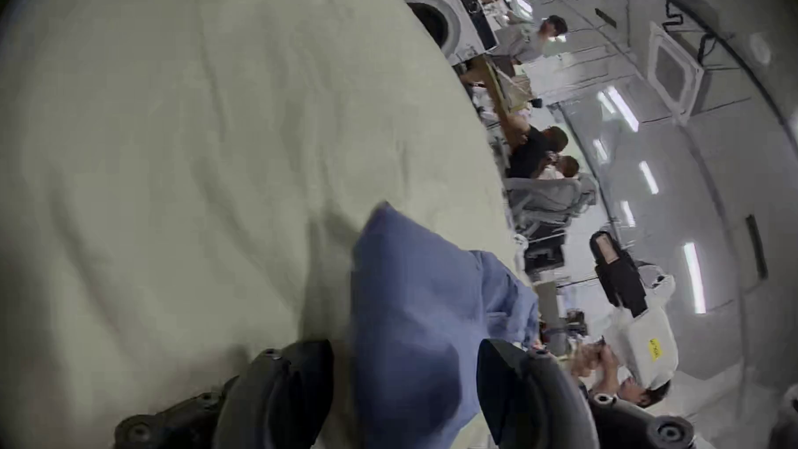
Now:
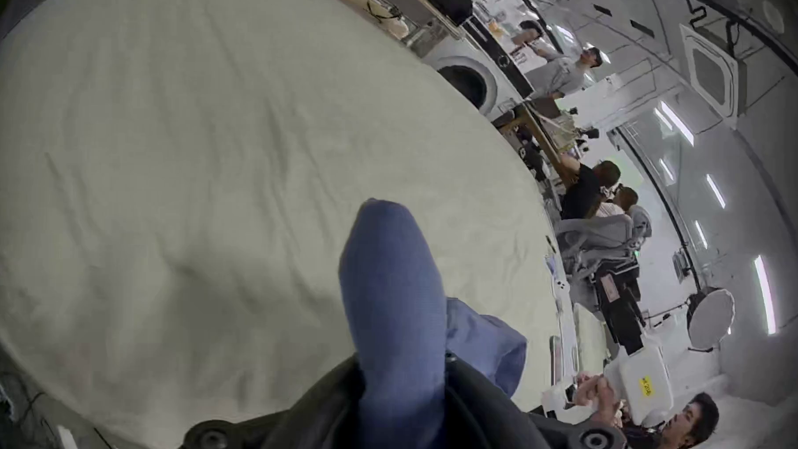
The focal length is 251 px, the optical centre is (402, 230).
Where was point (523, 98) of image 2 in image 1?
[485, 49]
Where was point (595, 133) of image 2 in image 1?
[538, 103]
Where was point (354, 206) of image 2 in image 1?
[346, 79]
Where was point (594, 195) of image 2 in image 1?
[540, 157]
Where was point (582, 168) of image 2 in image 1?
[531, 129]
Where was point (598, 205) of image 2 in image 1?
[543, 167]
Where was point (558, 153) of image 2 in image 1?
[510, 112]
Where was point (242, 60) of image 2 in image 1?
out of view
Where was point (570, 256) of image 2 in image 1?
[513, 214]
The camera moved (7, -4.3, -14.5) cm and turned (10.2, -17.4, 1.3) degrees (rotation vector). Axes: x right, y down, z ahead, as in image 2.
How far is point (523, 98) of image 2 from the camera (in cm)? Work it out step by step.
Match in image 1: (485, 49)
Lens distortion: too large to triangulate
Depth by eye ≈ 122.5 cm
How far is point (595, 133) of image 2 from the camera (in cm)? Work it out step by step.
Match in image 1: (538, 103)
Lens distortion: too large to triangulate
Depth by eye ≈ 330.0 cm
